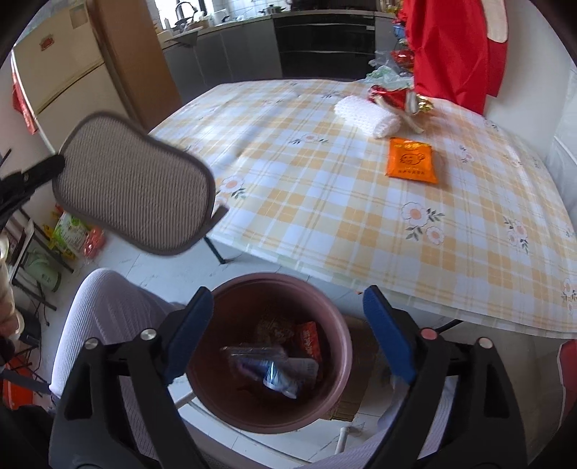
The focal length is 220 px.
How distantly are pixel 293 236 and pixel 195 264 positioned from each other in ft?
2.29

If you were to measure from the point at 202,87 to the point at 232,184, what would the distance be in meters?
1.57

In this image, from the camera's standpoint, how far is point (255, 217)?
0.927ft

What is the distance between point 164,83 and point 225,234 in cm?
130.7

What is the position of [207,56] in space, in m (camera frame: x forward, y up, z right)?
(1.246, 1.367, -0.641)

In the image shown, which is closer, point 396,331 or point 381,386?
point 396,331

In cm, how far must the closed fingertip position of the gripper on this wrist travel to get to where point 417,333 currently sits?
7.7

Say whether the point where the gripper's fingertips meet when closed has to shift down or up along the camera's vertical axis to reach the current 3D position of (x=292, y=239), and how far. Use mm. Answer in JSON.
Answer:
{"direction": "up", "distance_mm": 27}

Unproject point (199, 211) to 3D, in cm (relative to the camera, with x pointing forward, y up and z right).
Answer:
(18.5, 1.7, -7.9)

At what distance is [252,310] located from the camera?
0.41 metres

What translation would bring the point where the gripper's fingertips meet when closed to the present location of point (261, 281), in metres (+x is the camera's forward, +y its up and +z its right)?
(0.224, -0.045, -0.045)

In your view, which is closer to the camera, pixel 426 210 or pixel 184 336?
pixel 184 336

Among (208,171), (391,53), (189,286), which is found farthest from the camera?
(391,53)

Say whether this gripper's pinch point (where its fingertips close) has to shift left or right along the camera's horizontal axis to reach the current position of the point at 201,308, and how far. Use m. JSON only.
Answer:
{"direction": "left", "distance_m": 0.043}

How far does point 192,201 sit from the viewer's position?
7.00 inches

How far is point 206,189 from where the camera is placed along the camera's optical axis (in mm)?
184

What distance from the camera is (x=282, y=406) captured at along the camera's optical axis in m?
0.30

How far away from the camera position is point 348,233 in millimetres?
250

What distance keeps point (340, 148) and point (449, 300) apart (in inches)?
10.99

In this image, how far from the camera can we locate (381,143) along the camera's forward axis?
0.34m

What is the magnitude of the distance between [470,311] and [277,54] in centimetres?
230.4

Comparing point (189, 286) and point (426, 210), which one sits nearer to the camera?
point (426, 210)

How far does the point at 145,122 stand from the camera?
97.2cm

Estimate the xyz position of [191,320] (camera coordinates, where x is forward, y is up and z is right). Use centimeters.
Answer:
(8.5, -3.9, -4.3)

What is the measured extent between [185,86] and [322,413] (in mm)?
1785

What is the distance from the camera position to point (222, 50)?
134.8 centimetres

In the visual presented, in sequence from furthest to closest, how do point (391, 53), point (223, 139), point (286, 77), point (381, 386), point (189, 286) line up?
point (286, 77)
point (391, 53)
point (189, 286)
point (381, 386)
point (223, 139)
